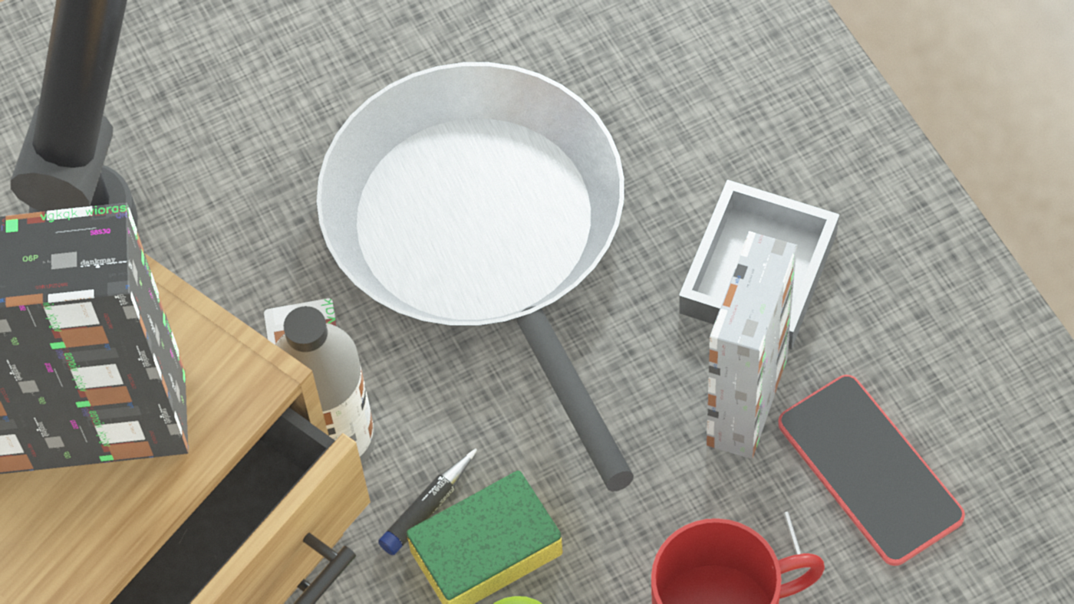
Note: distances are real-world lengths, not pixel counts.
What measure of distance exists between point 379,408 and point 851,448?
36.0 centimetres

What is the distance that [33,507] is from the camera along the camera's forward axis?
5.647 feet

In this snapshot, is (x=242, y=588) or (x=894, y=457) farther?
(x=894, y=457)

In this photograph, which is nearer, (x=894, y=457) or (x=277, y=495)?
(x=277, y=495)

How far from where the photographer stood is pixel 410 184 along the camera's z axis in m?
2.103

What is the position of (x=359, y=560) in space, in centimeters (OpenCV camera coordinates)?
(-13.2, 19.2, 195.2)

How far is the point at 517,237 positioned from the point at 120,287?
579 mm

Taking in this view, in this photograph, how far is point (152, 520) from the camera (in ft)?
5.621

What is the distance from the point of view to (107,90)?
1.899 m

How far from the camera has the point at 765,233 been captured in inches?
81.45

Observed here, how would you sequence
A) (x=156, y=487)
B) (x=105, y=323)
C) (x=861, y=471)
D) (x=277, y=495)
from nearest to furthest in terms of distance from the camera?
(x=105, y=323) → (x=156, y=487) → (x=277, y=495) → (x=861, y=471)

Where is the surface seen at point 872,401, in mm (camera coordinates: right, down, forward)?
(254, 75, 1988)

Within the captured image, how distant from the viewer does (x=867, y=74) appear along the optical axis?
2140 mm

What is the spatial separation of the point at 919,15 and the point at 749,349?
0.639 meters

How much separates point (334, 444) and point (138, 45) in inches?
22.37

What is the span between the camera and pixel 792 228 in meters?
2.070

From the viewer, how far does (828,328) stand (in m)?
2.029

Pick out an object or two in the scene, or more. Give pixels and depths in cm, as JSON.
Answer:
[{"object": "pan", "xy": [479, 211], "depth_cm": 208.9}]
